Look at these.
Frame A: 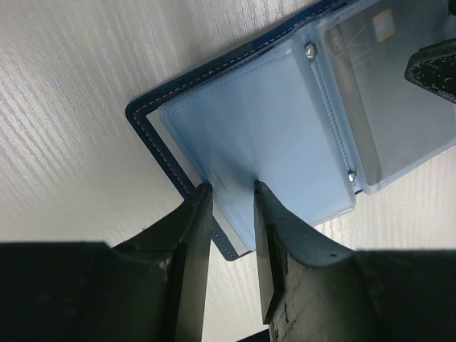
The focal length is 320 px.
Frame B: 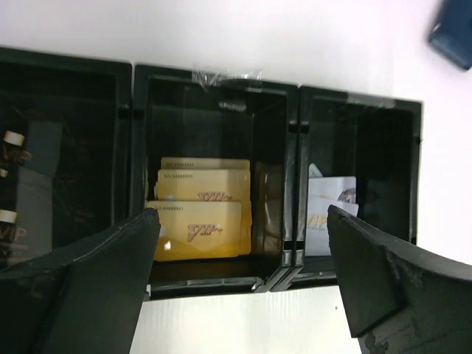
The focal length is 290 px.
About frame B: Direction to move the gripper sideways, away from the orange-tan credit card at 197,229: right.
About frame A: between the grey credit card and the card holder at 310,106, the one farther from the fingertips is the grey credit card.
